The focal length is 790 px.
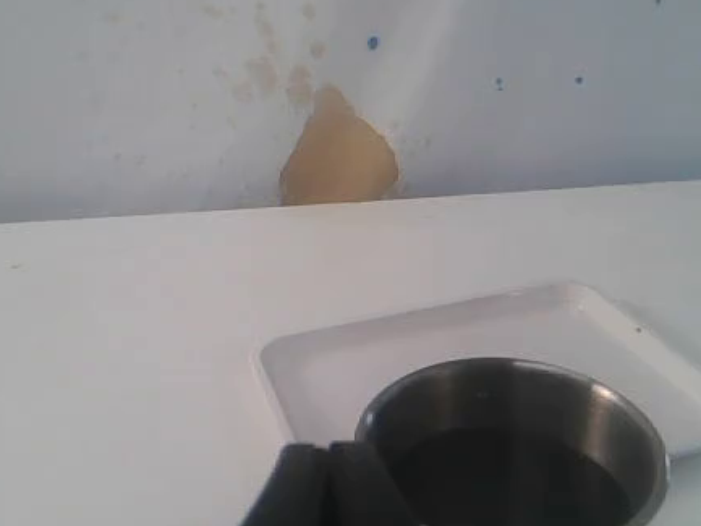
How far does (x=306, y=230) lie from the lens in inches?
26.39

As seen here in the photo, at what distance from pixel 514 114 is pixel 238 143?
0.254 meters

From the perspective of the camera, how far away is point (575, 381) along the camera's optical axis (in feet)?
0.830

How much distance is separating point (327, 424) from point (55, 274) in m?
0.287

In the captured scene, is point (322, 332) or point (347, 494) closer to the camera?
point (347, 494)

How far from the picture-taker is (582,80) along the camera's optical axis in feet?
2.425

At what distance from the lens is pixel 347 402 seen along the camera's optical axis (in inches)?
17.54

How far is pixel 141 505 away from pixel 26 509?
55mm

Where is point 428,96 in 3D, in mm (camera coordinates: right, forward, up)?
(70, 727, 151)

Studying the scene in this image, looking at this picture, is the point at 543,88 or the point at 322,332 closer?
the point at 322,332

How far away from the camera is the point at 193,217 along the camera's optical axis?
0.702m

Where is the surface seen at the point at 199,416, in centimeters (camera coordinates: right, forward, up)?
(-8.4, 43.7, -8.5)

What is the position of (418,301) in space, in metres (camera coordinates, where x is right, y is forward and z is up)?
(0.047, 0.553, -0.027)

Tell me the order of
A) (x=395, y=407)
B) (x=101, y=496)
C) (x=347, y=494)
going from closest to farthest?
(x=347, y=494), (x=395, y=407), (x=101, y=496)

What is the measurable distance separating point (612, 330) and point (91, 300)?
354 millimetres

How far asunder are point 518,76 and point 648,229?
18.0cm

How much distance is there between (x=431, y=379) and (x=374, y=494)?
0.523ft

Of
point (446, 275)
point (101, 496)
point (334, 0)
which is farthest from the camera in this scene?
point (334, 0)

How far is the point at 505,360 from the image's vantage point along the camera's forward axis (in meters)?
0.260

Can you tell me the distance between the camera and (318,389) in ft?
1.500

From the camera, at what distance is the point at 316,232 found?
66.6cm

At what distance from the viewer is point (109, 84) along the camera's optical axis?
2.241 ft

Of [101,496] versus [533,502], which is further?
[101,496]
